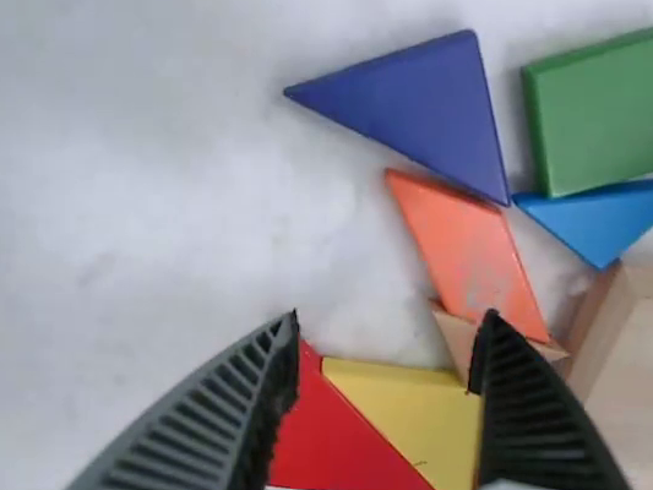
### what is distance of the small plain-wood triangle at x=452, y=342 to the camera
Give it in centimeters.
Approx. 17.5 centimeters.

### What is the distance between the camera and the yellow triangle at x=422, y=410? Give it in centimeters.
Approx. 18.9 centimeters.

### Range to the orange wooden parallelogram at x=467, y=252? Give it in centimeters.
Approx. 15.9 centimeters.

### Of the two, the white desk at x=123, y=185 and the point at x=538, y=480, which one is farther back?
The white desk at x=123, y=185.

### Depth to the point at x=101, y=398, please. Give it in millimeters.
Approx. 195 millimeters.

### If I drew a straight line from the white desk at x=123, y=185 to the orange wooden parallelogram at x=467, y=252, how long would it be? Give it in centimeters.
Approx. 10.0 centimeters.

